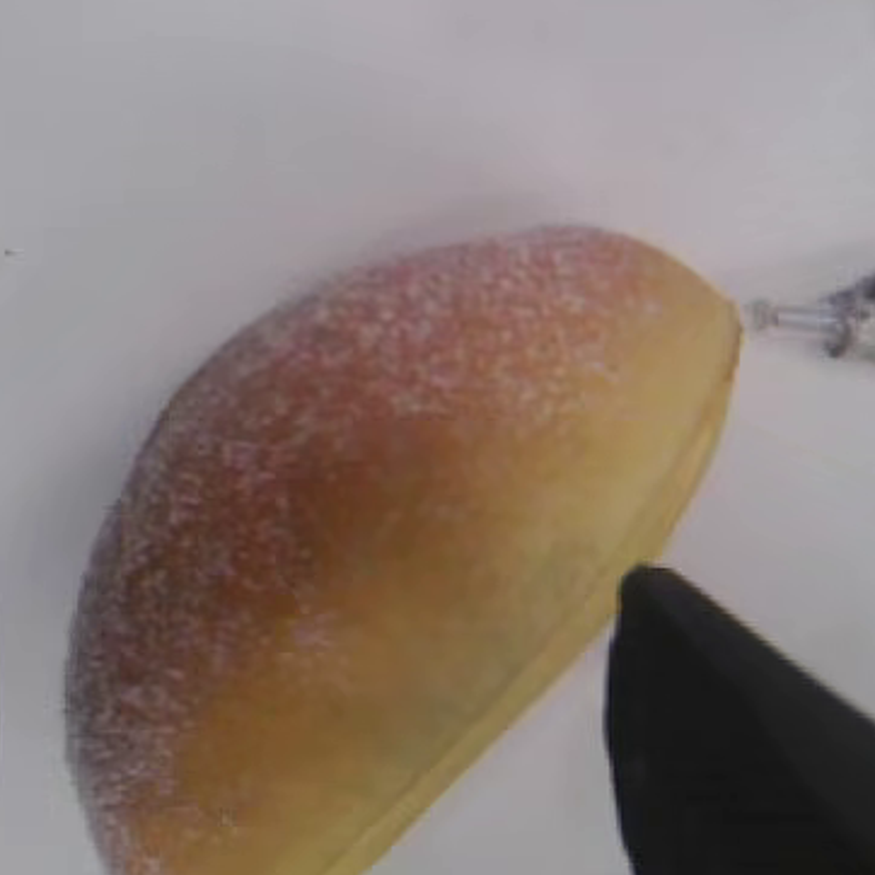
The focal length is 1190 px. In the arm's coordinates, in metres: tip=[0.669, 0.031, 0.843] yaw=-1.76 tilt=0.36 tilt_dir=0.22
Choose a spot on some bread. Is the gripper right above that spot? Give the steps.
Bread: at (380, 520)
Where the gripper would land: (325, 599)
Offset right in the picture ~ 0.006 m
Offset up in the picture ~ 0.009 m
Picture right, in the arm's axes = (cos(yaw), sin(yaw)) = (cos(-1.76), sin(-1.76)) = (-0.188, -0.982)
Picture up, in the arm's axes = (-sin(yaw), cos(yaw)) = (0.982, -0.188)
Move = offset right * picture right + offset up * picture up = 0.006 * (-0.188, -0.982) + 0.009 * (0.982, -0.188) = (0.008, -0.008) m
New position = tip + move = (0.669, 0.031) + (0.008, -0.008) = (0.677, 0.023) m
Length of the move = sqrt(0.008**2 + (-0.008)**2) = 0.011 m
Lined up (within 0.02 m)? 0.011 < 0.02, so yes
